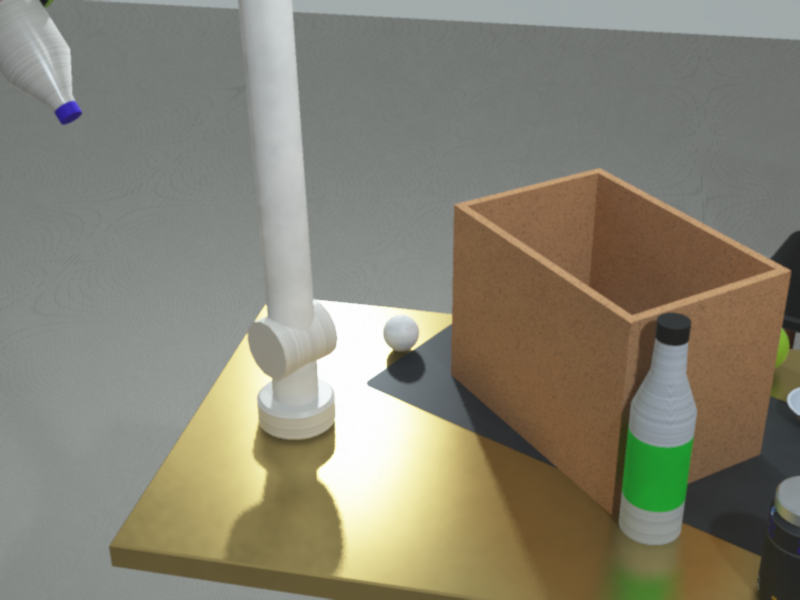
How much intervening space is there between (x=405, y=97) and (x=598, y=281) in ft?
11.434

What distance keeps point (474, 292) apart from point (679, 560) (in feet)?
1.197

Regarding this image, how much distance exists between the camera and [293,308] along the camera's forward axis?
1.255m

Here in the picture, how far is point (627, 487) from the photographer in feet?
3.776

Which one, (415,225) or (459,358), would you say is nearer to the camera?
(459,358)

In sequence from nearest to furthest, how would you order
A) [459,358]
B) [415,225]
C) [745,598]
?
[745,598]
[459,358]
[415,225]

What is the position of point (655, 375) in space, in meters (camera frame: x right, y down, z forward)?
(0.231, 0.068, 1.092)

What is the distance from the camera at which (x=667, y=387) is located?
1.088 metres

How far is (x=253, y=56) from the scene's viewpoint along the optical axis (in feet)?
3.723

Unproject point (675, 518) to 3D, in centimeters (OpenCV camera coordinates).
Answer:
(26.2, 20.8, 115.2)

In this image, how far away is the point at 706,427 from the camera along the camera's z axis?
1.218m

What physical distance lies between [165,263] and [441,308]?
85.5 centimetres

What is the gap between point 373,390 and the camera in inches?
55.15

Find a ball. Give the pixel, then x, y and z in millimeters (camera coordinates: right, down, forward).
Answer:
(400,332), at (1, 39, 1446)

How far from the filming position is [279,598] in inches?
91.92

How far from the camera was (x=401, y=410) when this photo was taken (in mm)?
1364

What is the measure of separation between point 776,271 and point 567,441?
0.877 ft

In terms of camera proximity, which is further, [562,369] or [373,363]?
[373,363]
